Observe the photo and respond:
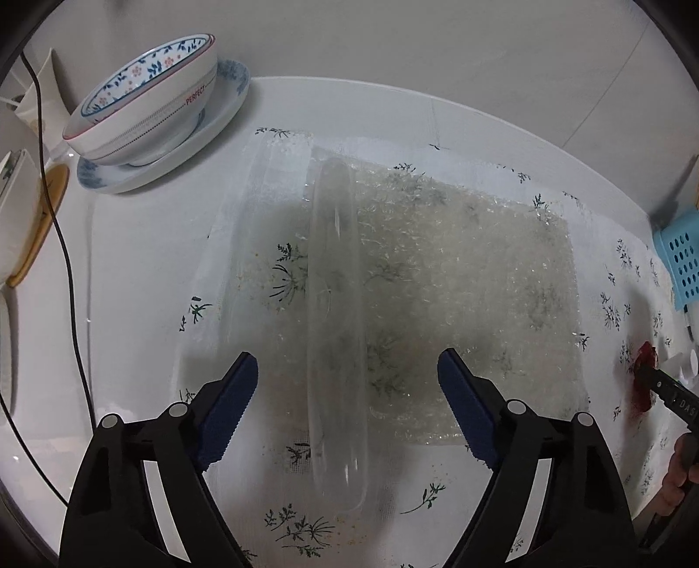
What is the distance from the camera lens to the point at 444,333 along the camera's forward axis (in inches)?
5.87

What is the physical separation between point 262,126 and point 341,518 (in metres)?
0.295

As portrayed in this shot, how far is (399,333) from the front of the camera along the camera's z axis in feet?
0.482

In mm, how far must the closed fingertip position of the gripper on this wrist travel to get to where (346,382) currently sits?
17

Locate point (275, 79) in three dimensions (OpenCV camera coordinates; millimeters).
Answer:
(-80, -230, 225)

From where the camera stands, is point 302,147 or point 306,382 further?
point 302,147

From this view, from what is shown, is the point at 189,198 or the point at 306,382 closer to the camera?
the point at 306,382

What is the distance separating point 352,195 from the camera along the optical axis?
0.168 metres

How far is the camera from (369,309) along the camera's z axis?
149mm

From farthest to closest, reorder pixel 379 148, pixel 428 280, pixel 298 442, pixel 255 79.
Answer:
pixel 255 79 > pixel 379 148 > pixel 428 280 > pixel 298 442

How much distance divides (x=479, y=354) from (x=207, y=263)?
16.9 centimetres

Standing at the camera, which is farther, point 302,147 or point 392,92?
point 392,92

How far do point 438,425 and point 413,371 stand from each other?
37 mm

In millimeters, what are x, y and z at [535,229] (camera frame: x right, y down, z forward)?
(154, -47, 177)

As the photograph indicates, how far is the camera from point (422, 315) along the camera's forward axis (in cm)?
15.1

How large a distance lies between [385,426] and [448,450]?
4.3 cm

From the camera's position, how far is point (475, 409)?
73 mm

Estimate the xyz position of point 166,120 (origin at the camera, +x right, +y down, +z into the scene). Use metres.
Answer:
(-0.127, -0.118, 0.130)

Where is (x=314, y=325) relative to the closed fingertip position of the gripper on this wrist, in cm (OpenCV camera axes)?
(-1.7, -1.4, 1.3)

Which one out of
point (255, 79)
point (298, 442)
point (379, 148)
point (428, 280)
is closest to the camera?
point (298, 442)

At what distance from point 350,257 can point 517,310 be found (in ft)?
0.390

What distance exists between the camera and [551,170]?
0.716ft

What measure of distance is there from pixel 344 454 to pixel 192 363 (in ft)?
0.310

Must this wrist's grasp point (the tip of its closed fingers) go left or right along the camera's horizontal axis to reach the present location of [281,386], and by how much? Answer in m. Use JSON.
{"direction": "left", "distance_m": 0.034}

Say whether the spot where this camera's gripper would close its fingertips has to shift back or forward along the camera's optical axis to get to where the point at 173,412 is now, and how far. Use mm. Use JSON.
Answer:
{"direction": "back", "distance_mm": 66}

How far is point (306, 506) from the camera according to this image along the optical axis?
112 millimetres

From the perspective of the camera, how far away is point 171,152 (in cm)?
14.7
